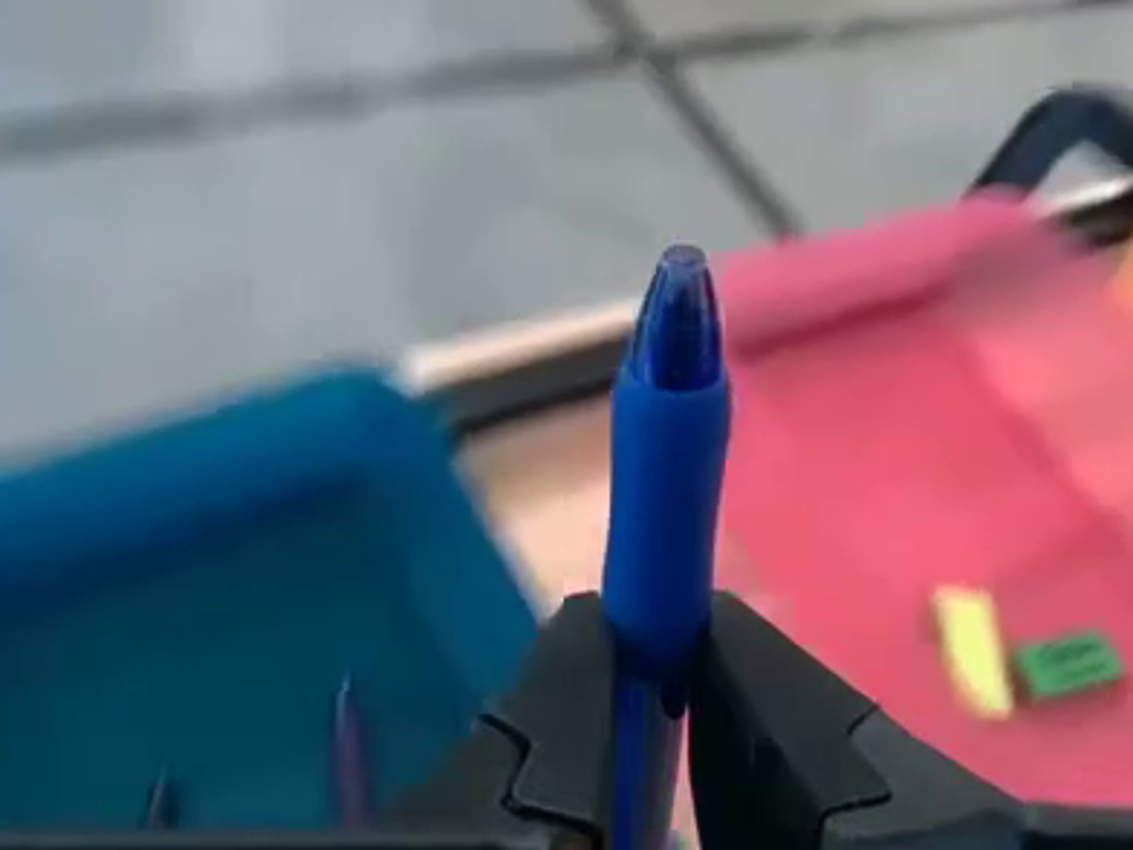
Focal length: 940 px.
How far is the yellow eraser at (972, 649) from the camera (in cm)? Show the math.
Actual size ~ 5.0 cm
Opposite edges: (960, 587), (987, 718)
Size in pixels = sqrt((987 - 960)**2 + (718 - 587)**2) = 134 px
Depth = focal length * actual size / size in pixels = 940 * 5.0 / 134 = 35.1 cm
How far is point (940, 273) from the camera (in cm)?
42.8
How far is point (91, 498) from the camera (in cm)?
26.7
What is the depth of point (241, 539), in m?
0.314
